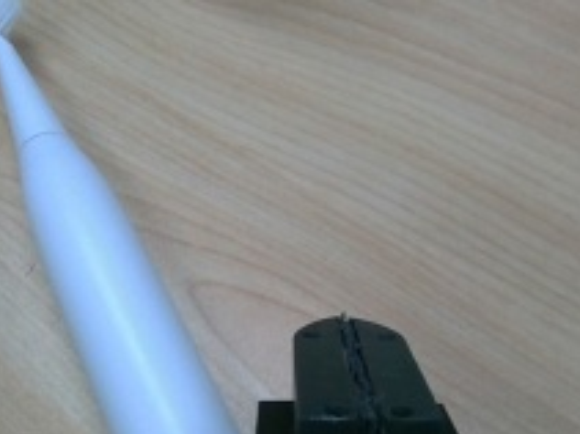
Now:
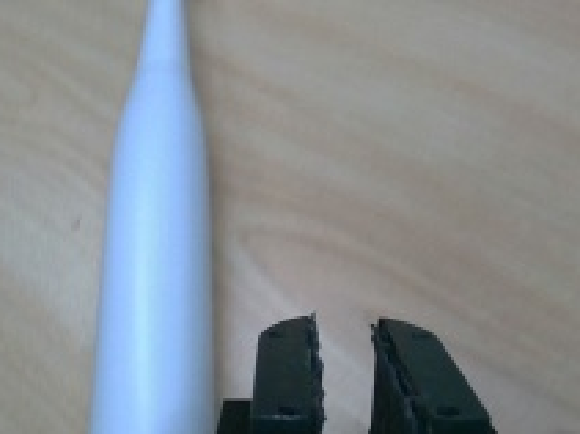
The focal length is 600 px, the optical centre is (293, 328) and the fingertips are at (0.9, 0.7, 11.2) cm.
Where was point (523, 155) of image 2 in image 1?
[464, 218]
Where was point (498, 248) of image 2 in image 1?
[436, 308]
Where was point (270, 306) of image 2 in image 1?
[214, 357]
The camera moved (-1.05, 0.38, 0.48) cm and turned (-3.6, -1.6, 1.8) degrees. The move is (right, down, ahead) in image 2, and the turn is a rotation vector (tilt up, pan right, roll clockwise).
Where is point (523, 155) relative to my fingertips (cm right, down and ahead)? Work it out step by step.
Same point in image 1: (464, 218)
Lens distortion: small
With the camera's turn undone = (464, 218) rotated by (3.6, 1.6, -1.8) degrees = (481, 172)
Parallax in x = 481 - 523 = -42 px
Pixels from centre = 481 - 293 = 188 px
Depth = (focal length * move right - pixels from centre * move ahead) / parallax = (600 * (-1.05) - 188 * 0.48) / (-42) = (-630 - 90.24) / (-42) = -720.24 / (-42) = 17.1 cm
Right of the camera = (x - centre x) * depth / focal length = (523 - 293) * 17.1 / 600 = 6.6 cm
Down from the camera = (y - centre y) * depth / focal length = (155 - 328) * 17.1 / 600 = -4.9 cm
Offset = (right, down, depth) - fingertips = (6.6, -4.9, 17.1) - (0.9, 0.7, 11.2) = (5.7, -5.6, 5.9) cm
If I closed now, would that point be between the fingertips? no
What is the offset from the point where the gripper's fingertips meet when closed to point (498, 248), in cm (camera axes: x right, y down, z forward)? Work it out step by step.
Same point in image 1: (436, 308)
Lens distortion: small
With the camera's turn undone = (436, 308) rotated by (3.6, 1.6, -1.8) degrees = (453, 265)
Parallax in x = 453 - 498 = -45 px
Pixels from centre = 453 - 293 = 160 px
Depth = (focal length * move right - pixels from centre * move ahead) / parallax = (600 * (-1.05) - 160 * 0.48) / (-45) = (-630 - 76.8) / (-45) = -706.8 / (-45) = 15.7 cm
Right of the camera = (x - centre x) * depth / focal length = (498 - 293) * 15.7 / 600 = 5.4 cm
Down from the camera = (y - centre y) * depth / focal length = (248 - 328) * 15.7 / 600 = -2.1 cm
Offset = (right, down, depth) - fingertips = (5.4, -2.1, 15.7) - (0.9, 0.7, 11.2) = (4.5, -2.8, 4.5) cm
If I closed now, would that point be between the fingertips? no
